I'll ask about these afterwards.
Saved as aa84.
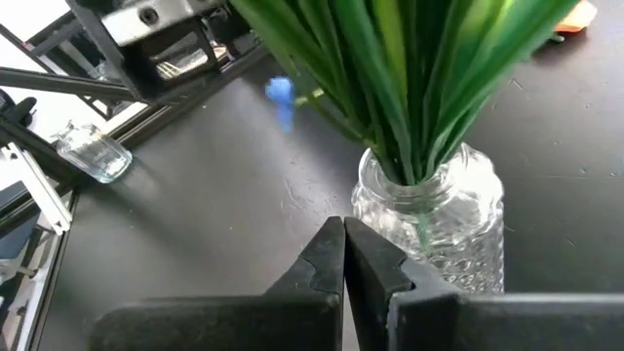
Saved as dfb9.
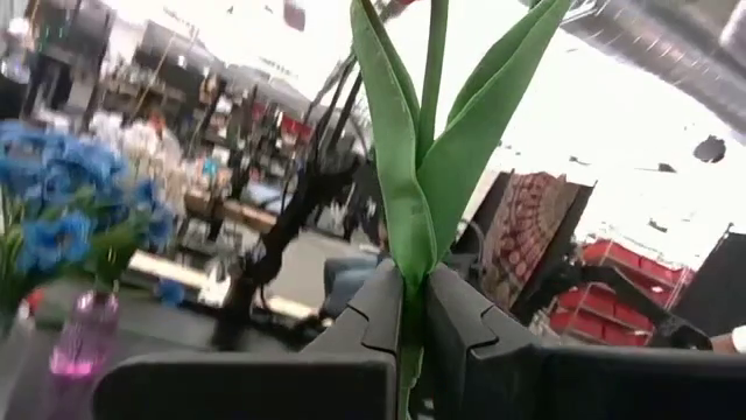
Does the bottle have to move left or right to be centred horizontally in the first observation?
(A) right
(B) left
(A)
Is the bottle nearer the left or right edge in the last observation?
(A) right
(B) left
(B)
